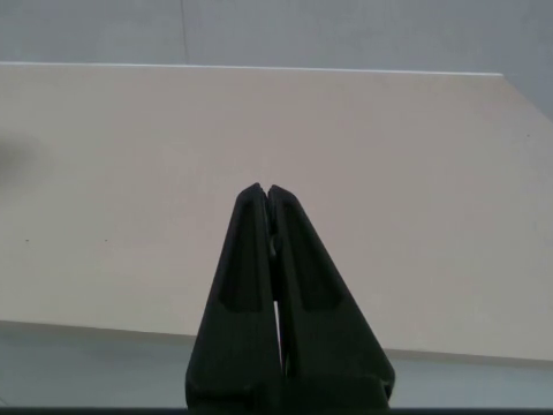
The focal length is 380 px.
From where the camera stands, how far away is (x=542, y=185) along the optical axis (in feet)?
1.628

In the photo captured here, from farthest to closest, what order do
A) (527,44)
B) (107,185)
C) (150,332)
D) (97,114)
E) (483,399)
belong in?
(527,44) > (97,114) > (107,185) > (483,399) > (150,332)

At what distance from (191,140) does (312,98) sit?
8.98 inches

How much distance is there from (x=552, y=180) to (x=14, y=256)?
0.642 m

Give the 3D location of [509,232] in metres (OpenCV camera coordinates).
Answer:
(0.253, 0.027, 0.430)

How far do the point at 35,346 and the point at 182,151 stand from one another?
0.288 meters

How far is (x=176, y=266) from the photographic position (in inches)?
14.28

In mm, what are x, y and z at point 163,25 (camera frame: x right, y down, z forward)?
(-215, -344, 685)

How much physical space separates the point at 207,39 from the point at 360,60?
0.983 ft

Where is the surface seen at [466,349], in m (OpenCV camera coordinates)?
(0.156, 0.118, 0.324)

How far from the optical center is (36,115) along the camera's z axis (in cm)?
56.1

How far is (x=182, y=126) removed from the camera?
55.0 centimetres

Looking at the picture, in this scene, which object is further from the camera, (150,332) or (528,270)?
(528,270)

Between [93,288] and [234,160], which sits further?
[234,160]

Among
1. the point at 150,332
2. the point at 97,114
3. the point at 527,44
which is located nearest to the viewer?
the point at 150,332

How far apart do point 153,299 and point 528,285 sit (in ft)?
1.166

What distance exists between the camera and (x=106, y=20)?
671mm

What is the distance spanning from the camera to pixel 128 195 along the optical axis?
0.433m

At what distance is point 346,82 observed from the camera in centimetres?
68.4

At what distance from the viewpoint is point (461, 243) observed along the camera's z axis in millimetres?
411

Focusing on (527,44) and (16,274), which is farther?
(527,44)

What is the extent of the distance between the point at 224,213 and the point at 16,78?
55.2 cm

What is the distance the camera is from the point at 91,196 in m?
0.428
